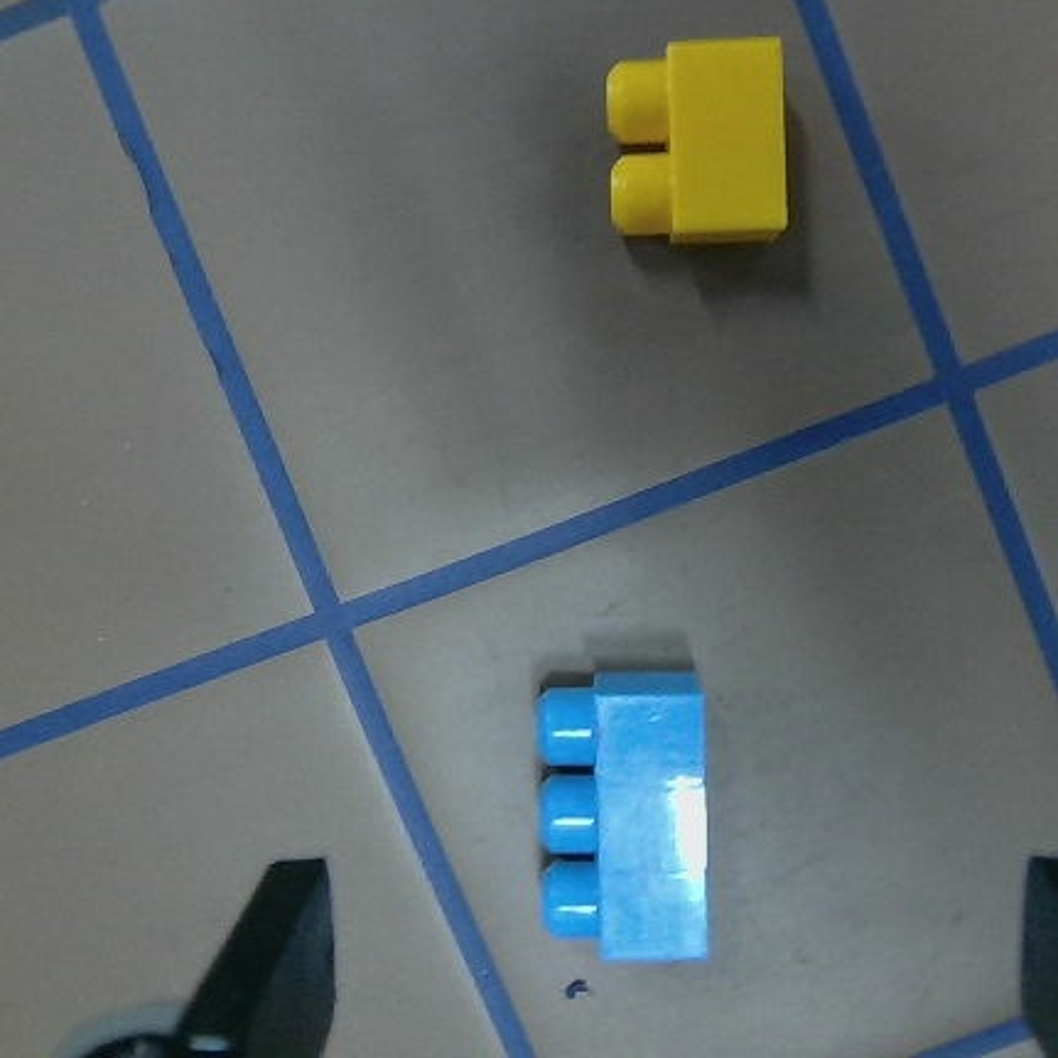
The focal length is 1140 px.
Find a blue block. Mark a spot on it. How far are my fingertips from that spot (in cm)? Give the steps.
Where the fingertips would meet: at (683, 881), depth ≈ 16.0 cm
Blue block: at (629, 818), depth ≈ 39.1 cm
Ahead = object depth - fingertip depth = 39.1 - 16.0 = 23.1 cm
Right of the fingertips ≈ -0.1 cm
Down from the fingertips ≈ 6.1 cm
Straight-line distance = √(ahead² + right² + down²) = √(23.1² + (-0.1)² + 6.1²) = 23.9 cm
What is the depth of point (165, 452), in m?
0.395
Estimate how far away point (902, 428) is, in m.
0.399
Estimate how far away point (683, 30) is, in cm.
38.7
